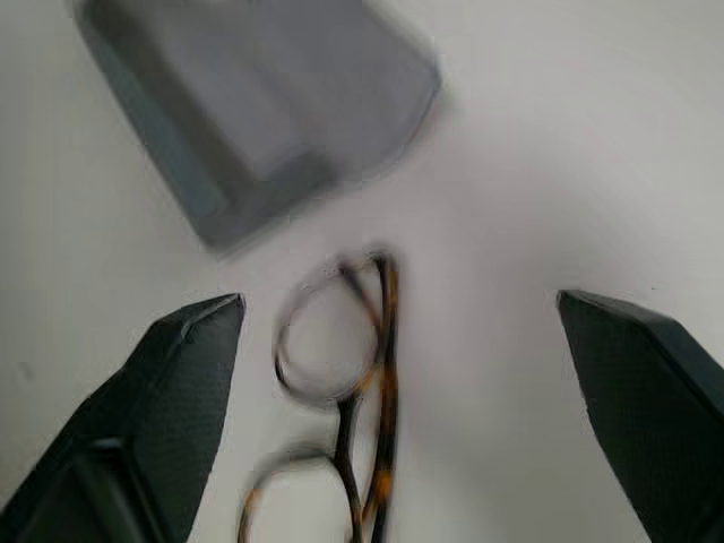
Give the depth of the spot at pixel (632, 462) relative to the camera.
About 7.4 cm from the camera.
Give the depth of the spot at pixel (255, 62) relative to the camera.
About 23.8 cm from the camera.
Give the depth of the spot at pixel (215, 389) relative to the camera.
About 8.3 cm from the camera.
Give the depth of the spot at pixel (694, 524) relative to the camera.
About 6.2 cm from the camera.
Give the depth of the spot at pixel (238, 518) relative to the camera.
About 14.2 cm from the camera.
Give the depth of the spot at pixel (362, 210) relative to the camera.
About 19.5 cm from the camera.
